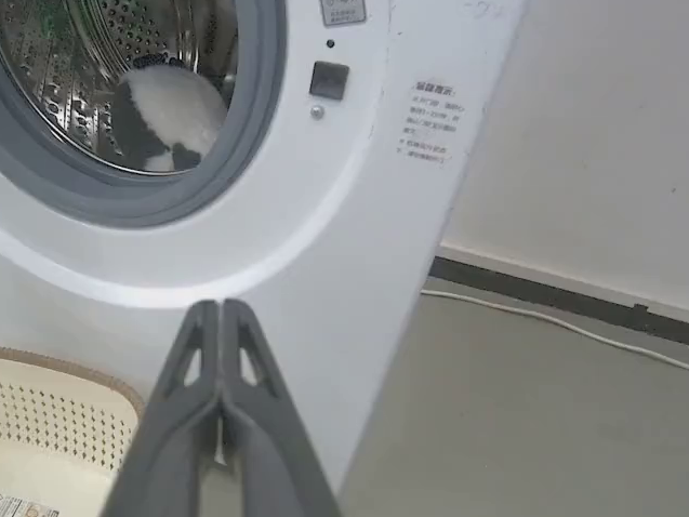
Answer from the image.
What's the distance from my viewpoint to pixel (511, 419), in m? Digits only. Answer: 0.811
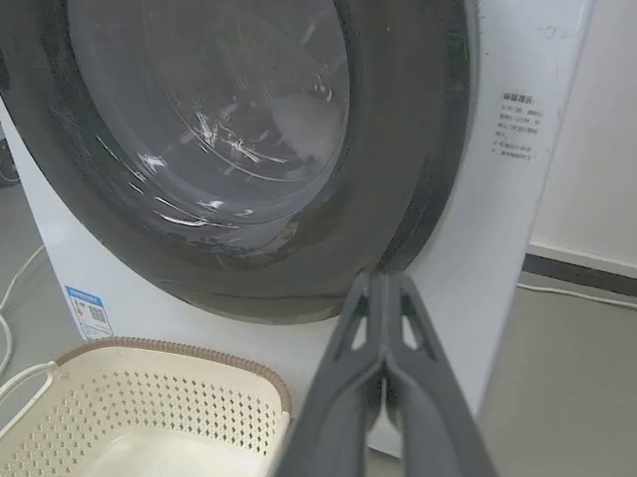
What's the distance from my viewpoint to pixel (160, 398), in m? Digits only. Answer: 0.642
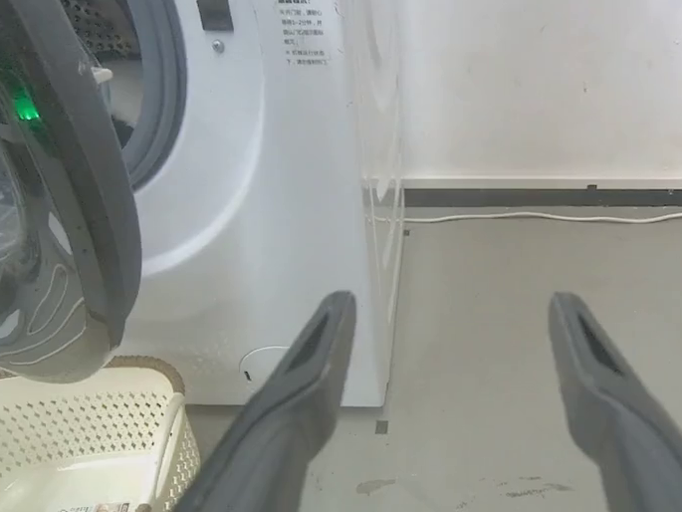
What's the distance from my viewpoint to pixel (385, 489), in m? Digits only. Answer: 0.566
